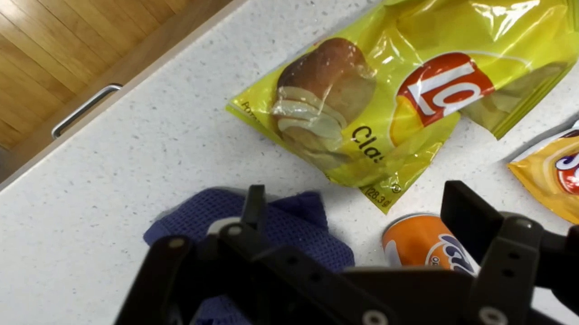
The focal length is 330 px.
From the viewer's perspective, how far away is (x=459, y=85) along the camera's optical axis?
138 millimetres

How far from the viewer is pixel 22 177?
0.742 feet

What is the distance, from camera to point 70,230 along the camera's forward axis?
26.1 centimetres

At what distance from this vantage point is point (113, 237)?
0.27 m

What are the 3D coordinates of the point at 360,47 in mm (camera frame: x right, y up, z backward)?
(29, 48, -142)

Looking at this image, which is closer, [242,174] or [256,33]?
[256,33]

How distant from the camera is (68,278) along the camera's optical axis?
30.1cm

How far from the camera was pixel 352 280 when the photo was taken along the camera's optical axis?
0.09 m

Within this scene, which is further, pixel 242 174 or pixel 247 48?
pixel 242 174

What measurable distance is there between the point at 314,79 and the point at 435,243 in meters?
0.16

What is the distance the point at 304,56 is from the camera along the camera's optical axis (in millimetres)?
159

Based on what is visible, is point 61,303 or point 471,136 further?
point 61,303

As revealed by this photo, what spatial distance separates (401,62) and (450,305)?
0.327 feet

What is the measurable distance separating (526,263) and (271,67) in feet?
0.47

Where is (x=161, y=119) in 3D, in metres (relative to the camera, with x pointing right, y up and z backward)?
(-0.080, 0.024, -0.201)

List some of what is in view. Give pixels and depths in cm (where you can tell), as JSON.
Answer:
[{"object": "white speckled counter", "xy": [136, 167], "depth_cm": 22.3}, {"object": "cylindrical orange metal soda can", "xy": [414, 239], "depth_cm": 24.5}, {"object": "yellow glossy-film potato-chip bag", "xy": [384, 104]}, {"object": "crumpled dark-blue woven cloth", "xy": [307, 235], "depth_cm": 23.4}]

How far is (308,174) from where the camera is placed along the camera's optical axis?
0.764 feet

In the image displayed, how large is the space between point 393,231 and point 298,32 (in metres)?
0.17
